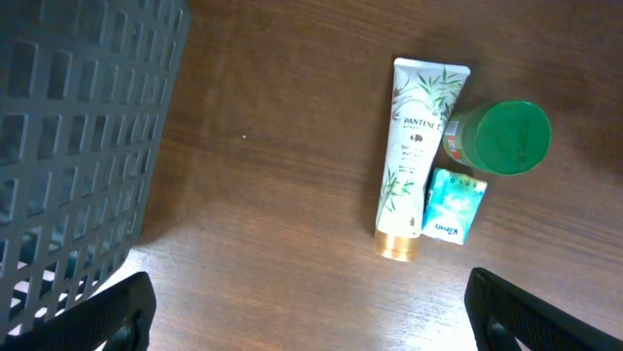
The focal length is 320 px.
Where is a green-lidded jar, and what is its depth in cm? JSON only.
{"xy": [496, 140], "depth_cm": 27.4}
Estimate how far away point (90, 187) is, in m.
0.24
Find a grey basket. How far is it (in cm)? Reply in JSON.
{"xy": [91, 50], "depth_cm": 19.5}
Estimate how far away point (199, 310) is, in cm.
40.4
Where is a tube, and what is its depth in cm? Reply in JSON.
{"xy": [429, 82], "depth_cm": 32.6}
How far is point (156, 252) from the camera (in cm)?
39.4
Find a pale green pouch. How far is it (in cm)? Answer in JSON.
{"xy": [458, 190], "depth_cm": 33.5}
